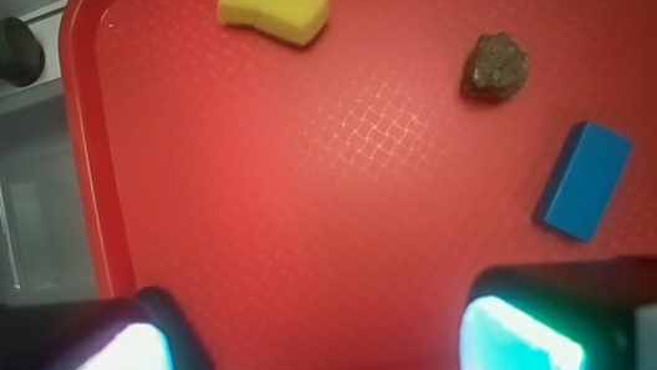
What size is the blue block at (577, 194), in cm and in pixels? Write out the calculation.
Real size ≈ 6.3 cm
Edge pixels: (560, 233), (607, 129)
Size in the image = √((607 − 560)² + (233 − 129)²) = 114 px
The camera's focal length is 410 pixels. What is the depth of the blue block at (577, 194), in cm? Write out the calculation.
Depth = focal length × real size ÷ size in the image = 410 × 6.3 ÷ 114 = 22.7 cm
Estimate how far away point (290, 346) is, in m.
0.244
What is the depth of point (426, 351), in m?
0.236
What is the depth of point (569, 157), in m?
0.222
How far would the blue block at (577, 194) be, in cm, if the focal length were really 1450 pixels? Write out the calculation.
Depth = focal length × real size ÷ size in the image = 1450 × 6.3 ÷ 114 = 80.1 cm
